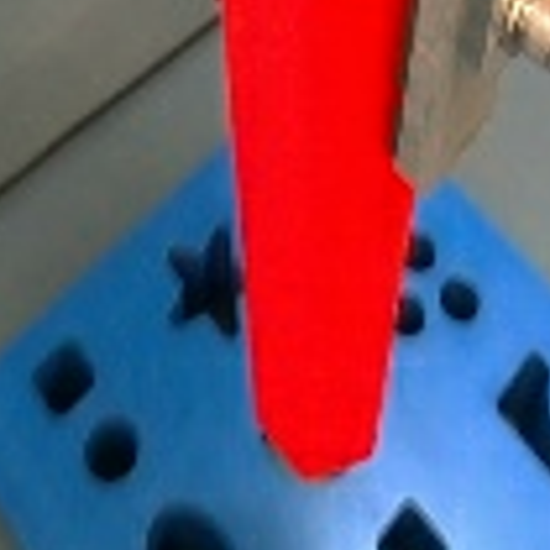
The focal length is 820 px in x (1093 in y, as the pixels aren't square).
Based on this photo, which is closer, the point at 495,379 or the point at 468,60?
the point at 468,60

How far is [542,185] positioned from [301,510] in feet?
0.734

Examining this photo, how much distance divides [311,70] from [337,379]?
8.8 cm

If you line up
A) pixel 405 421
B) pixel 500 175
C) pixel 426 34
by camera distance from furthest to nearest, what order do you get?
pixel 500 175
pixel 405 421
pixel 426 34

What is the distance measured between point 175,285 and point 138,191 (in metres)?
0.093

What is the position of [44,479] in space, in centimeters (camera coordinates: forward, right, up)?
(33.5, -9.2, -6.1)

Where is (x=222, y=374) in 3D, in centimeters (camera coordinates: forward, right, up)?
(35.8, -2.2, -3.2)

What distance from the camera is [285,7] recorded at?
12.5 centimetres

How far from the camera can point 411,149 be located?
13.7 centimetres

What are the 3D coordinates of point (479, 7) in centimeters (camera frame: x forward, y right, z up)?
(11.5, 2.9, 2.9)

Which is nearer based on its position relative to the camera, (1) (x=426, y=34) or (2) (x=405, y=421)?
(1) (x=426, y=34)

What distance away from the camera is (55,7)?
44.1 centimetres

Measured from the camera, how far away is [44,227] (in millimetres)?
441

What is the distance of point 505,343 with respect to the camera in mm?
370

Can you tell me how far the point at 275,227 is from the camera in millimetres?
166

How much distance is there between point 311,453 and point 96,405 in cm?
14.1

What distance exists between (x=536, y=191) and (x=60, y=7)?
0.278 meters

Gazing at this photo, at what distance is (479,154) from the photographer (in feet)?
1.558

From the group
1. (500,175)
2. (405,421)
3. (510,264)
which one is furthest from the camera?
(500,175)

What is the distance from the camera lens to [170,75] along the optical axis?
1.597 feet

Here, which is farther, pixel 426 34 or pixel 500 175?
pixel 500 175

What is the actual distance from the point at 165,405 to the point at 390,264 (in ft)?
0.621

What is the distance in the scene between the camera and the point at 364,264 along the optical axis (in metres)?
0.172
